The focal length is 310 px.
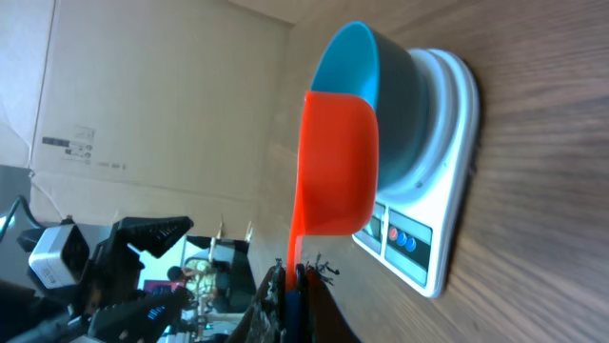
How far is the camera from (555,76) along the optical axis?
0.673ft

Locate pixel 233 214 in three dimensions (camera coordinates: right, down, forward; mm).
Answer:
(-247, 162, 1118)

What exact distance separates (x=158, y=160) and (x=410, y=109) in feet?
3.16

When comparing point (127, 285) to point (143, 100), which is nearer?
point (127, 285)

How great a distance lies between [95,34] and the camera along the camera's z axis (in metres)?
0.87

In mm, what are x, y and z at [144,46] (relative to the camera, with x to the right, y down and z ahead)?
(-467, -366, 909)

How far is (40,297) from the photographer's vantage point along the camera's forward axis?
0.31 metres

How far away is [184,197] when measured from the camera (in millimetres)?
1070

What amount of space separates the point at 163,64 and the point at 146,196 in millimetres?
439

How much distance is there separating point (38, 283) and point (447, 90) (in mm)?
392

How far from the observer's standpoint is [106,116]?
0.95 metres

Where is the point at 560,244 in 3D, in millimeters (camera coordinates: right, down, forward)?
(158, 45, 187)

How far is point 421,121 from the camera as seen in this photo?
0.797 ft

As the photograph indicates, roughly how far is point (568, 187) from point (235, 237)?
106.2 centimetres

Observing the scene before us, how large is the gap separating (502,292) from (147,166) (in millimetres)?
1037

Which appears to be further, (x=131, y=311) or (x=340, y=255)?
(x=340, y=255)

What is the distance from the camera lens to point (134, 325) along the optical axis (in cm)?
27.7

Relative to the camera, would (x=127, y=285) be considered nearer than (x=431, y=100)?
No

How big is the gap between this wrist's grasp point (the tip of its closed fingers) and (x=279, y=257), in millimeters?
666

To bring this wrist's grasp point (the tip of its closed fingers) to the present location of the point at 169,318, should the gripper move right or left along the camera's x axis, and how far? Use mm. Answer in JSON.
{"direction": "left", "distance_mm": 125}

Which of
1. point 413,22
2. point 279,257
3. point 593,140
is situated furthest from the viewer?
point 279,257

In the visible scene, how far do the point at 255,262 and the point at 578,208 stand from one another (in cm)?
88.5

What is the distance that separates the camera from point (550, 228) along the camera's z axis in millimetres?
193

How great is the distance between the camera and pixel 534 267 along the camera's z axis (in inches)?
7.83

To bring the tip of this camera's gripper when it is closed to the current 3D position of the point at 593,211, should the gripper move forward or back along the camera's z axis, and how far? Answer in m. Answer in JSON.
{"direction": "forward", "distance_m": 0.080}

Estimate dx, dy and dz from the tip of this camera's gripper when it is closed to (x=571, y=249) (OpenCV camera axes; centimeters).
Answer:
(16.0, 1.2, 8.6)

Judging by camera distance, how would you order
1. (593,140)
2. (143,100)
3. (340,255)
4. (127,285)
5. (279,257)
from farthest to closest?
(143,100) → (279,257) → (340,255) → (127,285) → (593,140)
